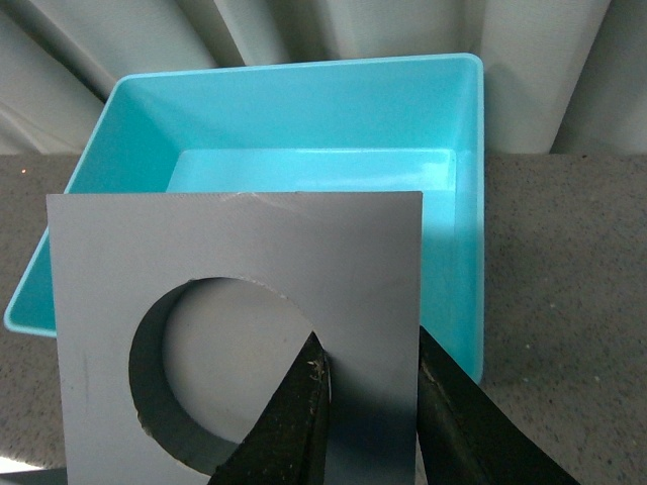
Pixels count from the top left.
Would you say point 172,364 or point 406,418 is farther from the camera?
point 172,364
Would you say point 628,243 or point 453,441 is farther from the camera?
point 628,243
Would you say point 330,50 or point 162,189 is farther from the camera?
point 162,189
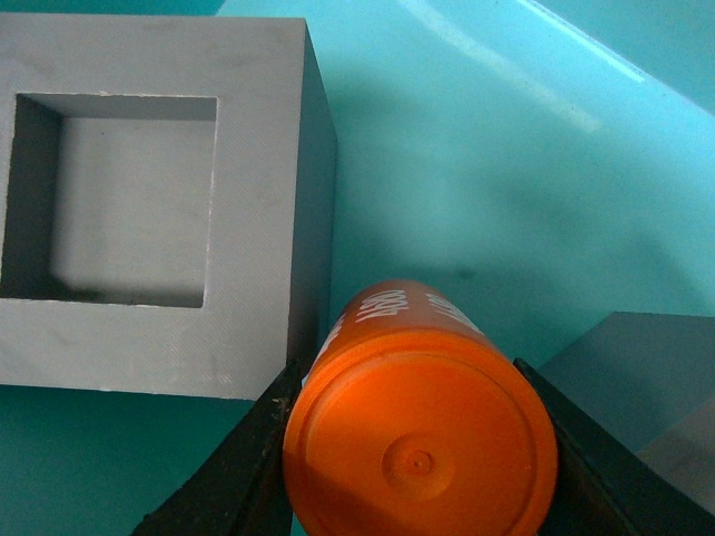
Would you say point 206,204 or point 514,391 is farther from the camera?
point 206,204
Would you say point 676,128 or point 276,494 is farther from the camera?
point 676,128
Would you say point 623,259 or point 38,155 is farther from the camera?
point 623,259
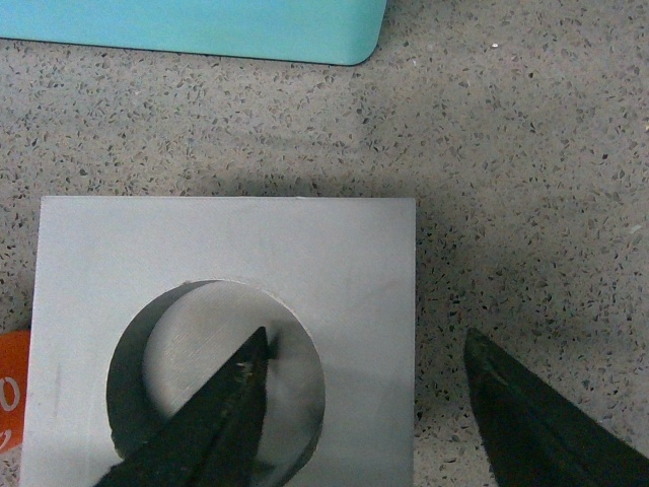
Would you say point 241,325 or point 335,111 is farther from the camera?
point 335,111
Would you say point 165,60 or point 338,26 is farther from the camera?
point 165,60
